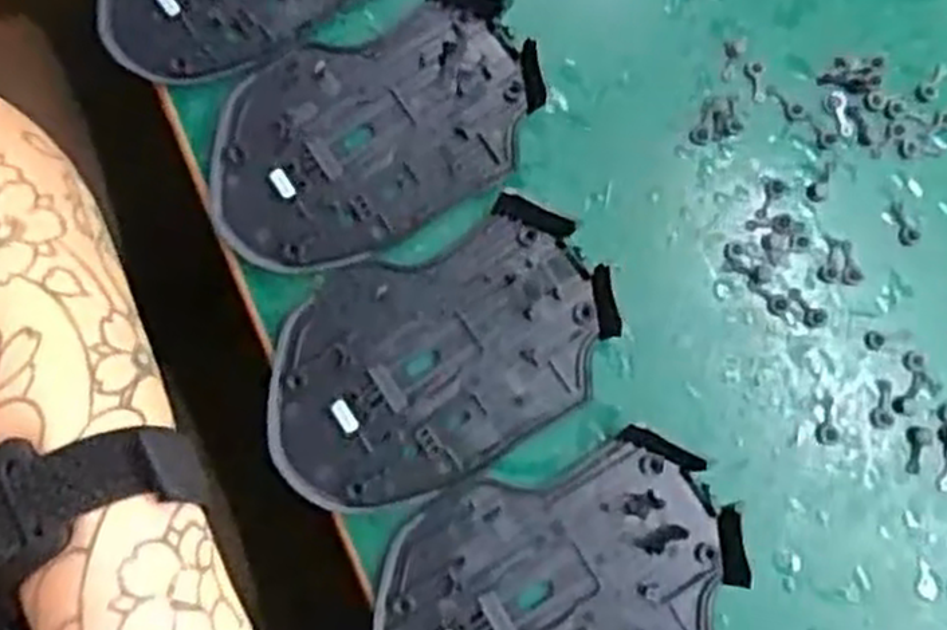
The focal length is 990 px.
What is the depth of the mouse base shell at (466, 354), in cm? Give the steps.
Edges: (269, 438), (610, 275)
Actual size ~ 12.0 cm
Apparent size = sqrt((610 - 269)**2 + (438 - 275)**2) = 378 px
Distance from the camera = focal length * actual size / apparent size = 990 * 12.0 / 378 = 31.4 cm
